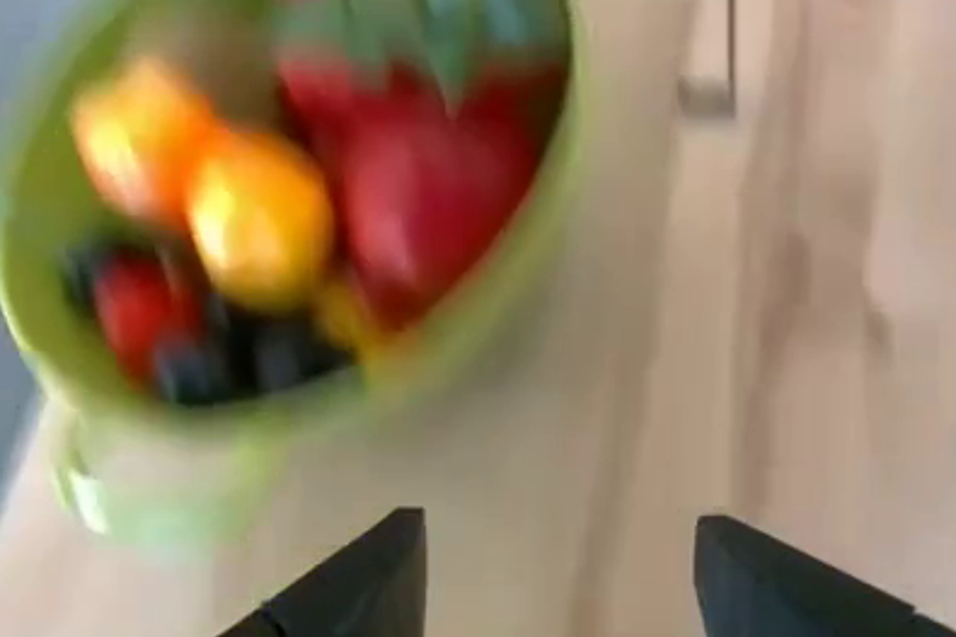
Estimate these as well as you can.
Relative to where the jaws point in the wrist view, the green bowl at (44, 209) is 0.033 m up.
Looking down the gripper's axis, the fingertips are behind the green bowl by 0.128 m.
Relative to my fingers, the green bowl is on my left.
